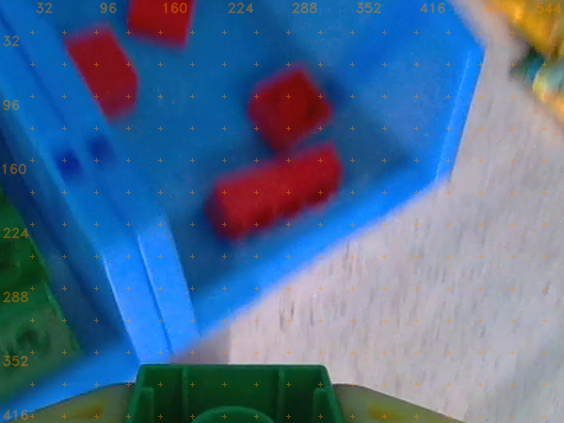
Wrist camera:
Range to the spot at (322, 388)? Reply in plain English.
8.6 centimeters from the camera.
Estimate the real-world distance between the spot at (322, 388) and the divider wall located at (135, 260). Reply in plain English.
Somewhere around 8.6 centimeters.
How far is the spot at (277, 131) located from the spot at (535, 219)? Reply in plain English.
The distance is about 17.2 centimeters.
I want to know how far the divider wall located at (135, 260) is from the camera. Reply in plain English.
Around 15.5 centimeters.
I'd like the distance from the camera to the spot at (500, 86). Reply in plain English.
Close to 36.5 centimeters.
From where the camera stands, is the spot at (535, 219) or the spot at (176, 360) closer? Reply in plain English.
The spot at (176, 360) is in front.
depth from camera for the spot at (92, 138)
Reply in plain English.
Close to 15.6 centimeters.
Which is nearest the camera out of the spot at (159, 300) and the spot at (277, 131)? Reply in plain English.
The spot at (159, 300) is nearer.
